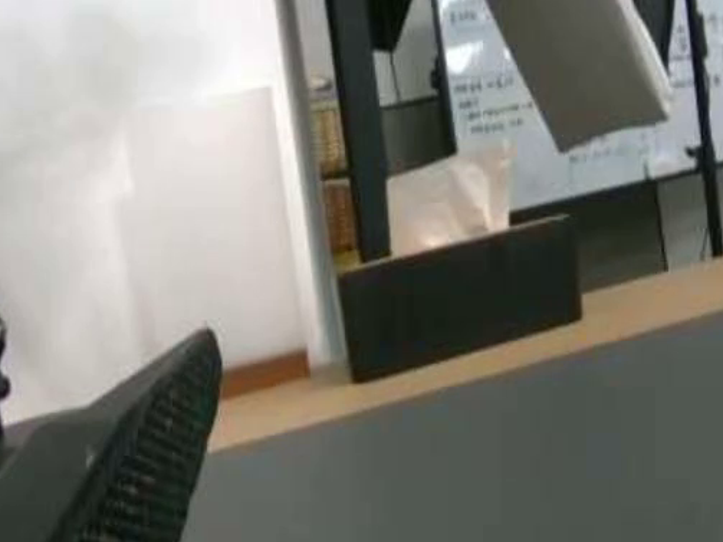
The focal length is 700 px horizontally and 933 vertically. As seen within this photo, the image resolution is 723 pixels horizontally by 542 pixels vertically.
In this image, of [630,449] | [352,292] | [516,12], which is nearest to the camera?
[630,449]

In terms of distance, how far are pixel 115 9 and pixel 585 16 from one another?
0.627m

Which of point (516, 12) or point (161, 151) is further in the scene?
point (516, 12)

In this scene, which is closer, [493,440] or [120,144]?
[493,440]

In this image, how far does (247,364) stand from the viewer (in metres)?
0.759

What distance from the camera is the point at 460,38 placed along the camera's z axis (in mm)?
2429

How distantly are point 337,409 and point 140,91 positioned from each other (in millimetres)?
363

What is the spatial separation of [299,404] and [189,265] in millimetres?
202

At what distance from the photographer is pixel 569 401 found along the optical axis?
43.4 centimetres

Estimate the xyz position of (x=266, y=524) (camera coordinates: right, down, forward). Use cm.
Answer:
(-4.8, 9.9, 37.5)

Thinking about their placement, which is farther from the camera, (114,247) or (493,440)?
(114,247)

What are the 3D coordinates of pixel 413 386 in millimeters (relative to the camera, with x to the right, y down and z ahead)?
(46, 73, 592)

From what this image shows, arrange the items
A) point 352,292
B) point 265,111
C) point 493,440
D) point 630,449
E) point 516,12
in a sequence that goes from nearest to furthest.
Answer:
point 630,449 < point 493,440 < point 352,292 < point 265,111 < point 516,12

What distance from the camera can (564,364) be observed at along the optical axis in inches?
20.53

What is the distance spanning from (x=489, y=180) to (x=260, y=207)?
0.243 m

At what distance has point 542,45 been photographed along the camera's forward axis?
3.850 feet

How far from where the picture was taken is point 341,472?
1.371 ft

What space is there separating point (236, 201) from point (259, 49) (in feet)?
0.422

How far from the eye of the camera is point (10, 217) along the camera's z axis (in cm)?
76.6

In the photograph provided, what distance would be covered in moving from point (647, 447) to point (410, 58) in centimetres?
253.2

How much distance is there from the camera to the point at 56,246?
2.525 feet

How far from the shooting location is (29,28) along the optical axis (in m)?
0.757

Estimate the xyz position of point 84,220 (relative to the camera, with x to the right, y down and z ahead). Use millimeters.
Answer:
(-286, -39, 770)
